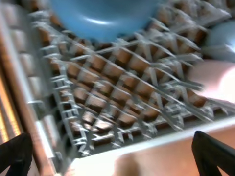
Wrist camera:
From the hand camera, give the dark blue bowl at [100, 14]'s vertical offset from the gripper centerline. No need to be exact.
Aligning the fingers with the dark blue bowl at [100, 14], as seen in the wrist camera, takes a vertical move of 72 mm up.
Which way is the dark blue bowl at [100, 14], left or right of the gripper jaws?
For alignment with the dark blue bowl at [100, 14], the direction of travel is left.
In gripper-forward terms, how far away is the grey rack at [119, 97] from the tips? No need to be exact.
Projected onto the approach axis, the distance from the fingertips to the grey rack at [119, 97] comes to 231 mm.
What depth does the camera see the white cup at [227, 80] at? No need to be exact.
From the look of it, the white cup at [227, 80] is 235 mm from the camera.
gripper axis vs the grey rack at [119, 97]: inside 40 mm?
No
How far should you strafe to line up with the white cup at [227, 80]? No need to be exact.
In the left-right direction, the white cup at [227, 80] is displaced from the claw by 170 mm to the right.
